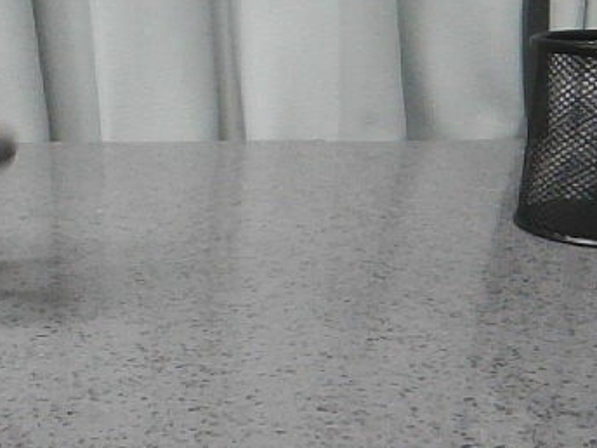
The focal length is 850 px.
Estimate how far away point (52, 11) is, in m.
0.686
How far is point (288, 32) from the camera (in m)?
0.647
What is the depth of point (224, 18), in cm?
69.7
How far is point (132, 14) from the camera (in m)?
0.634
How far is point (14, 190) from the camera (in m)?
0.682
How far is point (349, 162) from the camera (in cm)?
67.6
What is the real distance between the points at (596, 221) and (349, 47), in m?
0.282
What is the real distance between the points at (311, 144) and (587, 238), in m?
0.292
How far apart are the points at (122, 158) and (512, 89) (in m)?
0.321
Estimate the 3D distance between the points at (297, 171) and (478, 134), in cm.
15.9
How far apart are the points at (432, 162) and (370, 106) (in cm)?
9.5
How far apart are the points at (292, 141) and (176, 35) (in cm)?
12.0
